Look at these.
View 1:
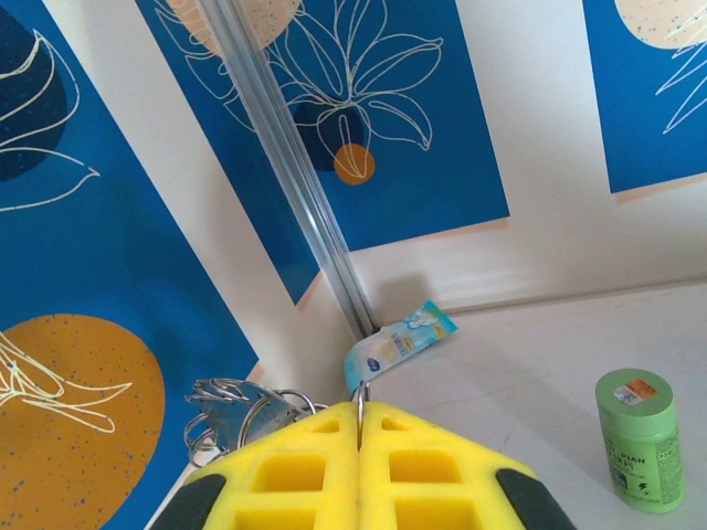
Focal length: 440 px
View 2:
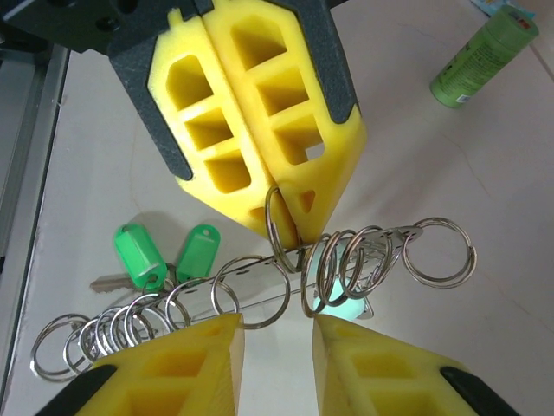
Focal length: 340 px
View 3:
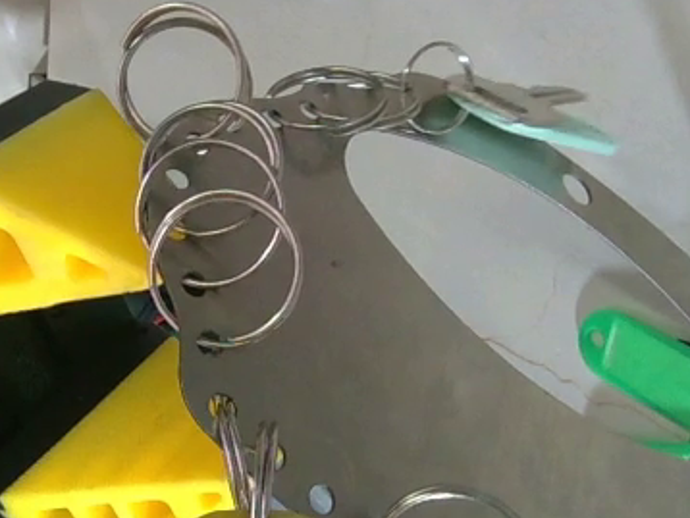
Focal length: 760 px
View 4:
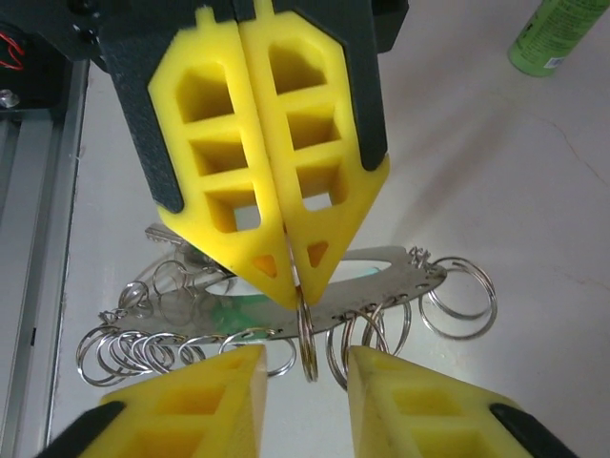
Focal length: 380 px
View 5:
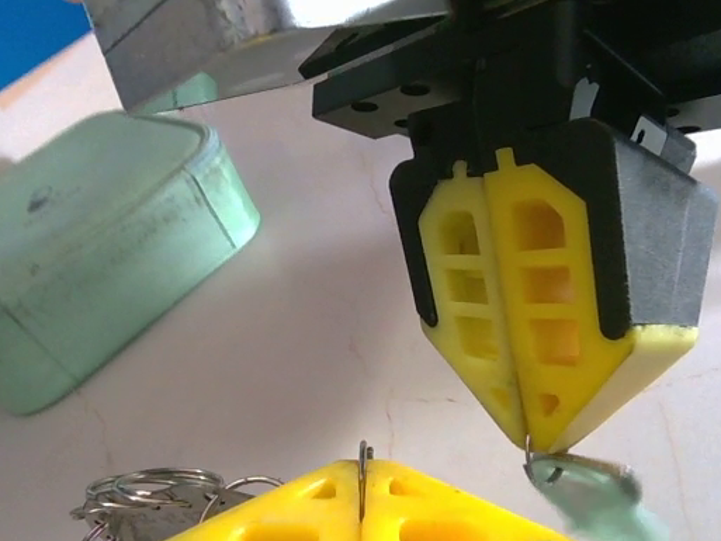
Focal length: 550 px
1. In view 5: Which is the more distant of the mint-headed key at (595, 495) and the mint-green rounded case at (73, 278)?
The mint-green rounded case sits farther back.
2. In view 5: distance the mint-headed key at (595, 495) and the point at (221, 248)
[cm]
~37.3 centimetres
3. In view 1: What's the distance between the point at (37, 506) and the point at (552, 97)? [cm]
Approximately 61.0 centimetres.
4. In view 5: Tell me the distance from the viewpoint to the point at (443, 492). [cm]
7.8 centimetres.
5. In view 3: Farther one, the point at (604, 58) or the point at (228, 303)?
The point at (604, 58) is further away.
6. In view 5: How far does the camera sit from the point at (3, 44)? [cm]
That's 62.4 centimetres.
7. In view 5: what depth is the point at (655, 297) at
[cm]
It's roughly 10.2 centimetres from the lens.
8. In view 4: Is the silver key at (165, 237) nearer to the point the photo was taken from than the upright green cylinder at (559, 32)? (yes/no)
Yes
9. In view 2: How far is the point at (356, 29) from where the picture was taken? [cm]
Looks like 44.6 centimetres.
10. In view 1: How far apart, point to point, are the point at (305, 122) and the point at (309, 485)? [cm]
The distance is about 59.0 centimetres.
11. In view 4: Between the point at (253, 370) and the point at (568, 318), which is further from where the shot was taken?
My answer is the point at (568, 318).
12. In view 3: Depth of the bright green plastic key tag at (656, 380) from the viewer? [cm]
About 22.4 centimetres.
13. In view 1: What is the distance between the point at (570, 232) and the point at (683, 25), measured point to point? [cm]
Just about 25.0 centimetres.
